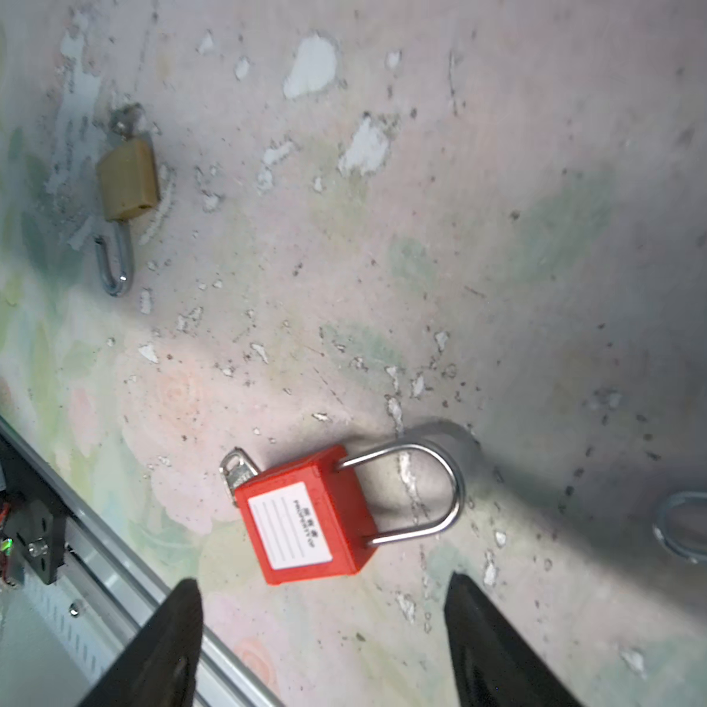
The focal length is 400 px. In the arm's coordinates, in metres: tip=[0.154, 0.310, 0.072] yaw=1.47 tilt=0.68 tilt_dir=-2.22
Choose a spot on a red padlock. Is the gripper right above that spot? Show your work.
Red padlock: pixel (310, 524)
Spot straight below the gripper: (405, 502)
Error right in the picture ≈ -0.027 m
Error up in the picture ≈ -0.006 m
Picture right, in the arm's axes = (cos(yaw), sin(yaw)) = (cos(1.47), sin(1.47)) = (0.101, 0.995)
Picture up, in the arm's axes = (-sin(yaw), cos(yaw)) = (-0.995, 0.101)
Move = error right × picture right + error up × picture up = -0.027 × (0.101, 0.995) + (-0.006) × (-0.995, 0.101) = (0.003, -0.027) m
Target = tip + move = (0.154, 0.310) + (0.003, -0.027) = (0.157, 0.283) m
Distance to move = √(0.003² + (-0.027)²) = 0.027 m
Lined up (within 0.02 m)? 0.027 ≥ 0.02, so no
